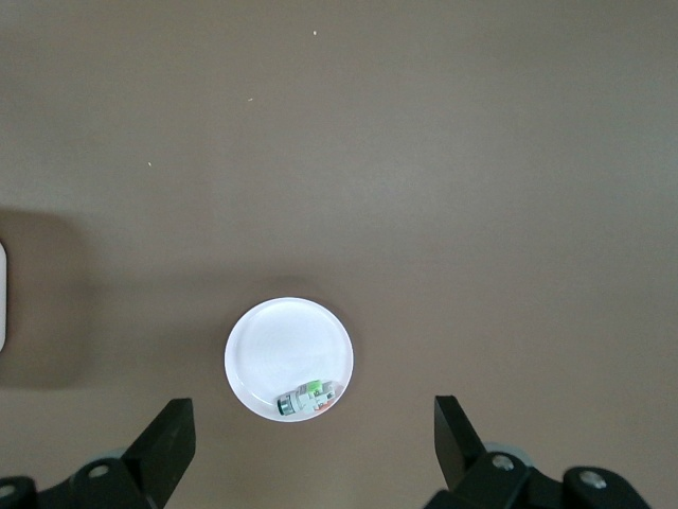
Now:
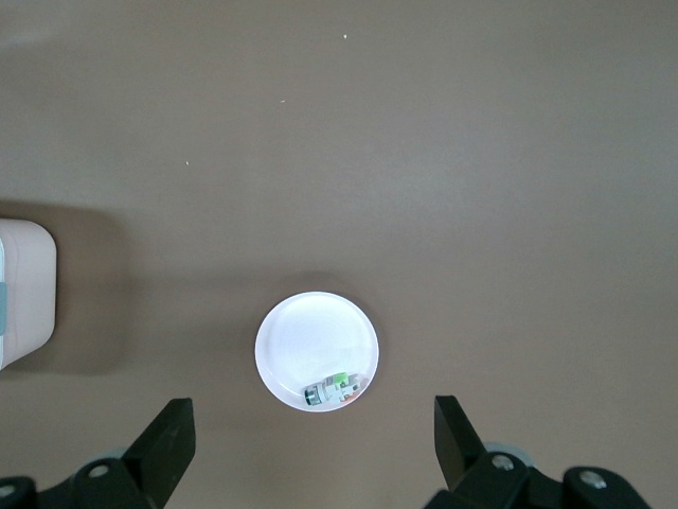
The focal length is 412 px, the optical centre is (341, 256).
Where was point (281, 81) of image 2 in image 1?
[248, 77]
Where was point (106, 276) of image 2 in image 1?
[63, 284]
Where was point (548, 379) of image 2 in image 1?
[524, 381]
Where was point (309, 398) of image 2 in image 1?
[282, 407]
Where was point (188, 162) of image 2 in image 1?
[150, 163]
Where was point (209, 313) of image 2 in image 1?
[175, 321]
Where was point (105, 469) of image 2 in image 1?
on the gripper
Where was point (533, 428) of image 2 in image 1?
[510, 432]
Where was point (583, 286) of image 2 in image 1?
[558, 288]
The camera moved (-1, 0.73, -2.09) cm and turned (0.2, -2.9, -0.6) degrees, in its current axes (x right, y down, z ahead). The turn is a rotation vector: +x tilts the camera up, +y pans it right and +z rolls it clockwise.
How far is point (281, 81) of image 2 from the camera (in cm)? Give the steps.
In image 1: (248, 77)
Lens distortion: small
With the camera's turn undone = (248, 77) rotated by (-0.2, 2.9, 0.6) degrees = (272, 80)
Parallax in x = 272 - 281 = -9 px, too small to triangulate
Depth ≈ 59.3 cm
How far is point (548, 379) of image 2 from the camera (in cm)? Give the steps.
In image 1: (524, 381)
Lens distortion: small
With the camera's turn undone = (524, 381) rotated by (-0.2, 2.9, 0.6) degrees = (548, 388)
Parallax in y = 388 - 379 = 9 px, too small to triangulate
Depth ≈ 62.8 cm
